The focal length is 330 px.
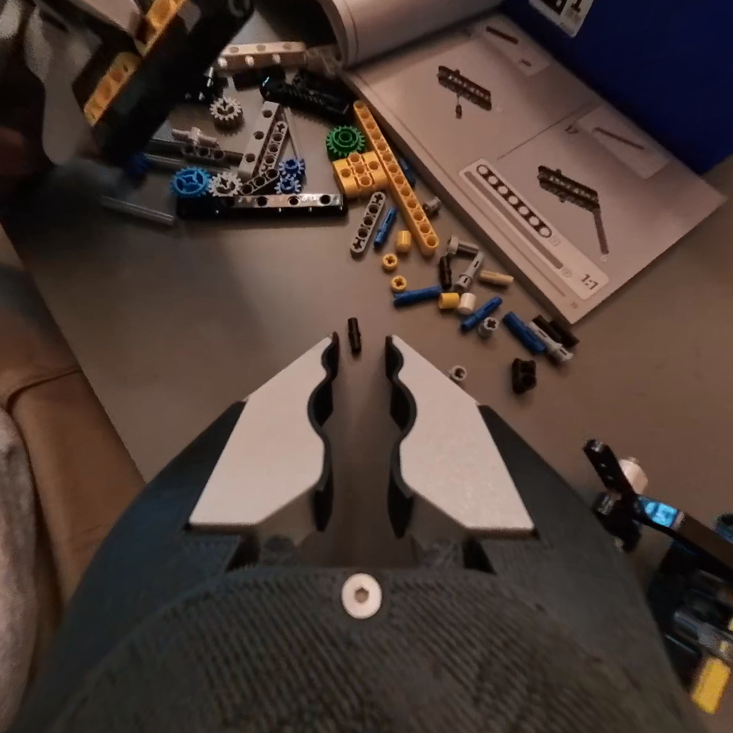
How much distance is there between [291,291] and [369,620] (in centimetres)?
14.3

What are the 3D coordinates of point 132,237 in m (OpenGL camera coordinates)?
(-0.120, 0.065, -0.168)

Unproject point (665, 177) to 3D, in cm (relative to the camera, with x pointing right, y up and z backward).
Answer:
(16.8, 10.6, -18.9)

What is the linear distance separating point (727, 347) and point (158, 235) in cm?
29.1

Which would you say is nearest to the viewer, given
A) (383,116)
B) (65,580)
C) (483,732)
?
(483,732)

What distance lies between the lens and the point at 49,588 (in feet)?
0.454

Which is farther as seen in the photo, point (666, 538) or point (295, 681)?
point (666, 538)

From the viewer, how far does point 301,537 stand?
72 mm

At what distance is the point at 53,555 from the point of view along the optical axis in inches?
5.54

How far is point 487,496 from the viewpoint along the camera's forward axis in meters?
0.069

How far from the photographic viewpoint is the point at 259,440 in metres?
0.081

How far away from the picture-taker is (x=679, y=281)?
6.87 inches

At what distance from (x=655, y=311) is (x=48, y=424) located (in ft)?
0.990

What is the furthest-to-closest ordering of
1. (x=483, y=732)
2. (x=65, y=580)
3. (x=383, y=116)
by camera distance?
(x=383, y=116) → (x=65, y=580) → (x=483, y=732)

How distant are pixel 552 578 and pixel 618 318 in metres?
0.158

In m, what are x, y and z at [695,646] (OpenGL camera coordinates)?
(0.109, -0.093, -0.110)

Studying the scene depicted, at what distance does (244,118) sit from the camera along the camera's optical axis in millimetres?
192

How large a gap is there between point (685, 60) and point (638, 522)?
22.6cm

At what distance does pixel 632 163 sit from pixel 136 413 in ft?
0.953

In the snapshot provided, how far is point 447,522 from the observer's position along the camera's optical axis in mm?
65

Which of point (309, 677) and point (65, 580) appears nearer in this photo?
point (309, 677)

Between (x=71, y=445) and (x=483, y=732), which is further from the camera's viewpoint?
(x=71, y=445)

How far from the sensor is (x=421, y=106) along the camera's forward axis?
19.0cm
